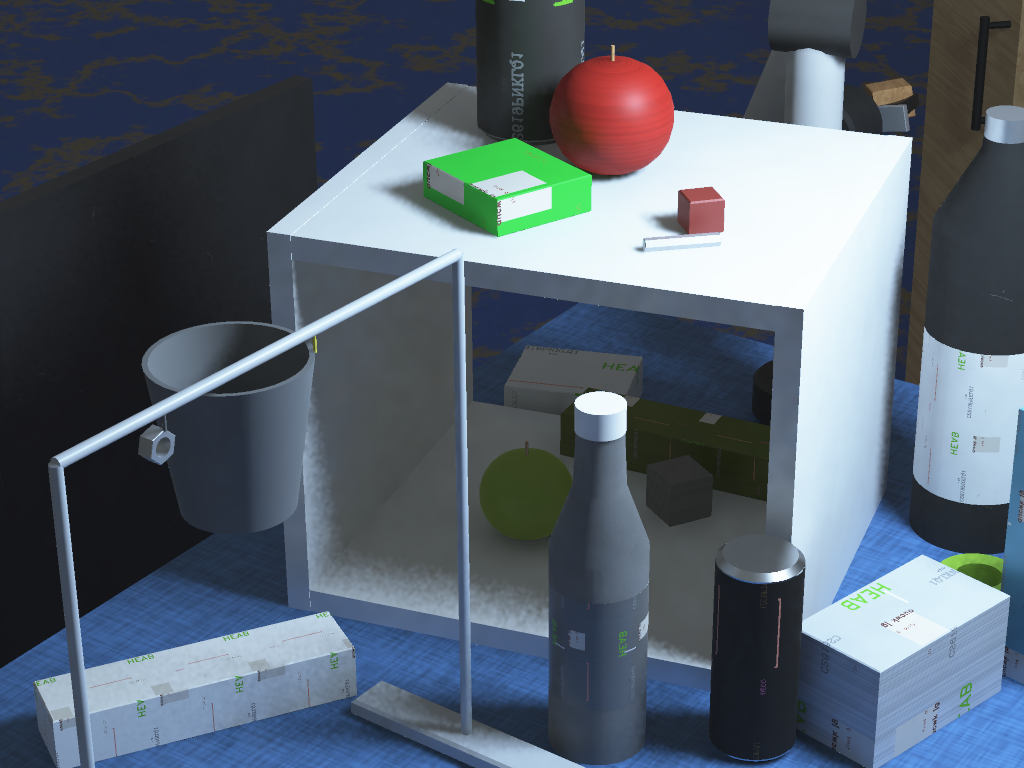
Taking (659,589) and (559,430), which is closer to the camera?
(659,589)

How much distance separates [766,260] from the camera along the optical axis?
1412mm

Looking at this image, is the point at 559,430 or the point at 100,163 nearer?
the point at 559,430

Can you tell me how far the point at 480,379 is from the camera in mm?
1888

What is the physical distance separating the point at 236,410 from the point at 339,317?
0.081m

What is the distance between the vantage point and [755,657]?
1.377 m

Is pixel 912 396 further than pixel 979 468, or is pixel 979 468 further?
pixel 912 396

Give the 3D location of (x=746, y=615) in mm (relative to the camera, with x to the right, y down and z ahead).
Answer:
(137, 136, 1366)

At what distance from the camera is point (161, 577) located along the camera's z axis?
1614 mm

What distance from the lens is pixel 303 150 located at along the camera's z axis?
2.156m

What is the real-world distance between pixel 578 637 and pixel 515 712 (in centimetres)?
11.1

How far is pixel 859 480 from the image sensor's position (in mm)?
1607

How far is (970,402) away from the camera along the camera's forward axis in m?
1.584

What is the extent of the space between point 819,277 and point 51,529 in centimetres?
85.9

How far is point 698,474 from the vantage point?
1.636 metres

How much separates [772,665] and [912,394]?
530 millimetres

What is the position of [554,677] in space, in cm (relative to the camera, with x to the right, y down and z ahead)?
(2.6, 17.7, 140.5)
